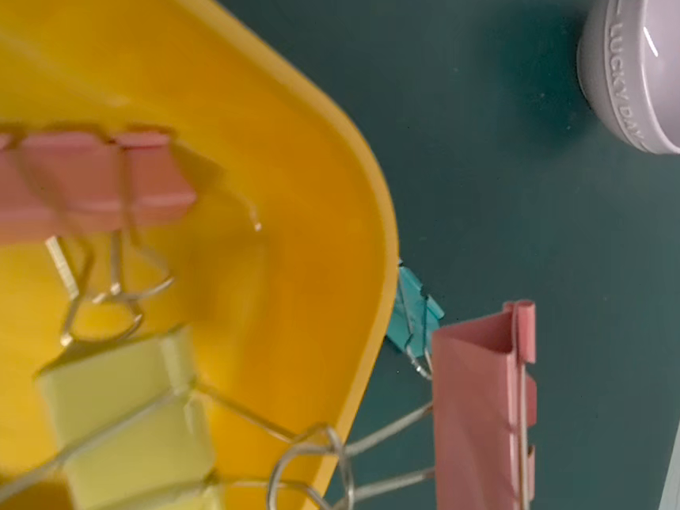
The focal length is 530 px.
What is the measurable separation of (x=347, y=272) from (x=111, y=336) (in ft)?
0.240

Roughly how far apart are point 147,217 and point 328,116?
7.3 centimetres

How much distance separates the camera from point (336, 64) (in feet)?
0.786

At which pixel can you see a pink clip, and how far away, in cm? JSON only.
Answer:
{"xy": [479, 439], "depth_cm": 9.2}

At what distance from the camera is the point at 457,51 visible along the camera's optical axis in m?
0.275

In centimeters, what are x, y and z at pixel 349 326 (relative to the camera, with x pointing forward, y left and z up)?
(18.6, -0.5, -2.2)

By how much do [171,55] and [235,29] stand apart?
0.093 feet

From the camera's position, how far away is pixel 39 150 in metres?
0.181

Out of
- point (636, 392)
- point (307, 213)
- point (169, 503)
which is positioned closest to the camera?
point (169, 503)

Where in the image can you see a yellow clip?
(131, 456)

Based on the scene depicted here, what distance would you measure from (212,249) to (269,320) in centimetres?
3.1

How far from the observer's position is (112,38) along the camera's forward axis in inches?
6.74

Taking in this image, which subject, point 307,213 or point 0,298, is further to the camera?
point 307,213

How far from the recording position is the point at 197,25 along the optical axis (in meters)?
0.145

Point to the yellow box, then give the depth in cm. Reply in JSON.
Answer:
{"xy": [312, 308], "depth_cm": 20.6}

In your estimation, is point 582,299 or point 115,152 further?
point 582,299

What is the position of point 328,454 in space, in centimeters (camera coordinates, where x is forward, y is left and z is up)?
(16.9, 0.2, -5.6)

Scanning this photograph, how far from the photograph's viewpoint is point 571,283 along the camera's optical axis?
13.57 inches

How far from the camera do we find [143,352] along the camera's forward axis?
0.582 ft

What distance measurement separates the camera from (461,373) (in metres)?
0.094
